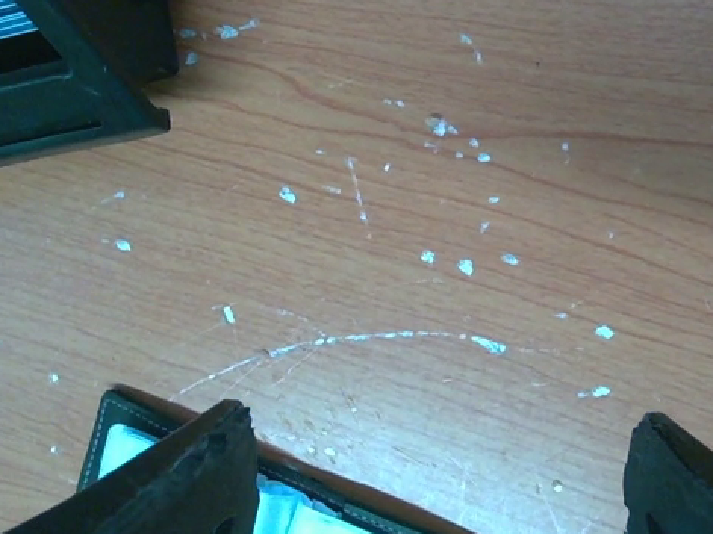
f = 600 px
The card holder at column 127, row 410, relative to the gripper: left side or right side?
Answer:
Confirmed: left.
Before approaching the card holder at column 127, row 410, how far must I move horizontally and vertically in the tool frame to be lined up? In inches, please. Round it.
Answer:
Go 4 inches left and 3 inches down.
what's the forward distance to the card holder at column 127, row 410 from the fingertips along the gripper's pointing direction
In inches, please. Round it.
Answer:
3 inches forward.
